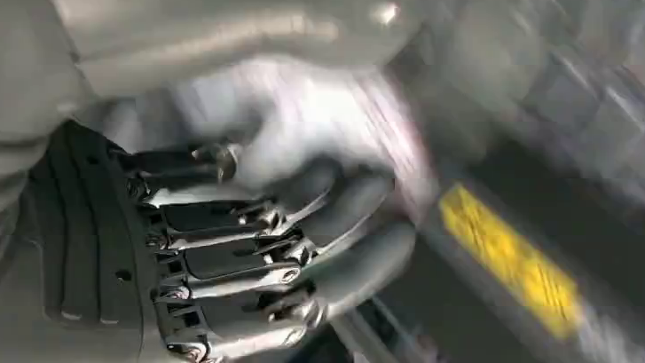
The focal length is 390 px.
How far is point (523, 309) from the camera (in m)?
0.237
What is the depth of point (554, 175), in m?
0.254
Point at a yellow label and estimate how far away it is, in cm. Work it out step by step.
Pixel: (541, 287)
Opposite edges: (496, 276), (528, 242)
Size in pixels = sqrt((528 - 496)^2 + (276 - 242)^2) = 47 px
True size ≈ 3.1 cm
Distance from the camera = focal length * true size / size in pixels = 390 * 3.1 / 47 = 25.7 cm
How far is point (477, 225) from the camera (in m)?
0.263
